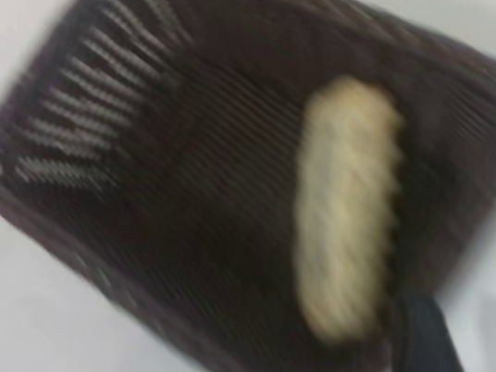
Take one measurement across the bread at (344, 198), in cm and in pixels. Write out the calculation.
Real span ≈ 15.0 cm
Opposite edges: (332, 343), (355, 79)
Span in pixels = √((355 − 332)² + (343 − 79)²) = 265 px
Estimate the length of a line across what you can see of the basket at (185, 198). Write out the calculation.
Real span ≈ 19.3 cm
Opposite edges: (138, 319), (352, 0)
Span in pixels = √((352 − 138)² + (319 − 0)²) = 384 px
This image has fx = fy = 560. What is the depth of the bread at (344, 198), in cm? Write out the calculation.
Distance from the camera = focal length × real span ÷ span in pixels = 560 × 15.0 ÷ 265 = 31.7 cm
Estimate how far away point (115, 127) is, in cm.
41.8
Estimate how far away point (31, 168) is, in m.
0.373
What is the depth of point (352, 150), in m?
0.311
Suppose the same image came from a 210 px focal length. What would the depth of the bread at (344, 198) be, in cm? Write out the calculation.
Distance from the camera = focal length × real span ÷ span in pixels = 210 × 15.0 ÷ 265 = 11.9 cm
